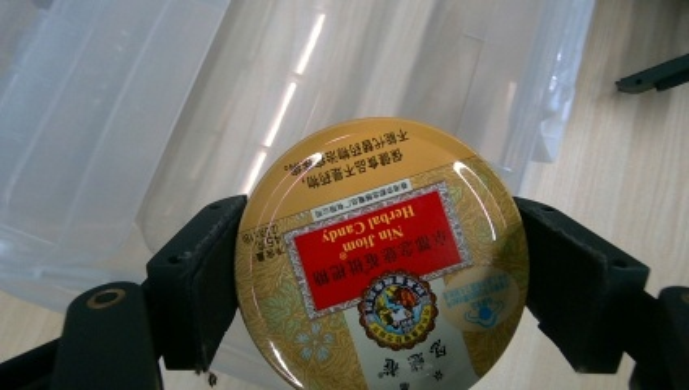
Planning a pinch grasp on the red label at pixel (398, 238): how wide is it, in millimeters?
Approximately 14 millimeters.
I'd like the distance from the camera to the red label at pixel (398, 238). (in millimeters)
Approximately 80 millimeters.
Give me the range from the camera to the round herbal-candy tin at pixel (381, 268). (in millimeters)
Approximately 79 millimeters.
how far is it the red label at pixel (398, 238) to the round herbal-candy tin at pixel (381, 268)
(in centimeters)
Approximately 0.8 centimeters.
